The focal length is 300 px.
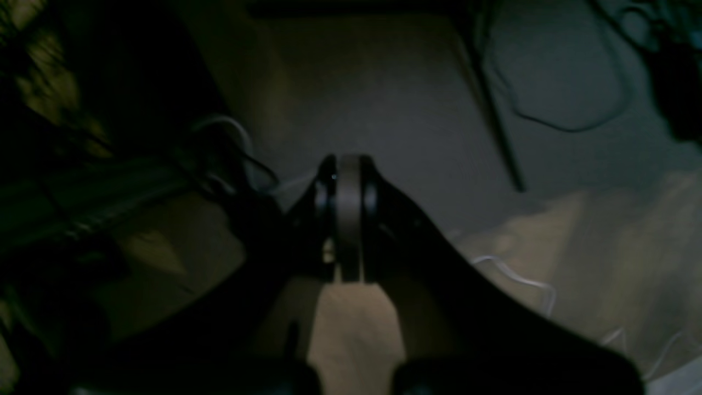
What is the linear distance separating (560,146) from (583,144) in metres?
0.037

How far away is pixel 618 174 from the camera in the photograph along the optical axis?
0.503 metres

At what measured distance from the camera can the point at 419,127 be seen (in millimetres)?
519

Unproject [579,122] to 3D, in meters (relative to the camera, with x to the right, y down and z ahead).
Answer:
(0.373, -0.124, 0.489)

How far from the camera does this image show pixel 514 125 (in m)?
0.498

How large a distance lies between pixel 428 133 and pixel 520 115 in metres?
0.149

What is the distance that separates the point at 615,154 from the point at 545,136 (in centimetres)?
12.2

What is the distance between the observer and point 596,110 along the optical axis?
1.584ft

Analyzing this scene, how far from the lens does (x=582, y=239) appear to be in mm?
532

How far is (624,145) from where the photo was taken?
1.613 ft

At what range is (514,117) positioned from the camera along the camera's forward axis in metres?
0.495

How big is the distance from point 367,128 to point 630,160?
1.458 feet

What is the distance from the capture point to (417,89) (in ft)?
1.664

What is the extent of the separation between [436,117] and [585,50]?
0.241 meters

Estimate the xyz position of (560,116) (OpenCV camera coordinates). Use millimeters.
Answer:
(339, -134, 488)

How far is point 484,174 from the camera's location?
0.522m

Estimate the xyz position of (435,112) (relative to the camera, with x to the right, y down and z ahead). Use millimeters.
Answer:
(141, -145, 511)
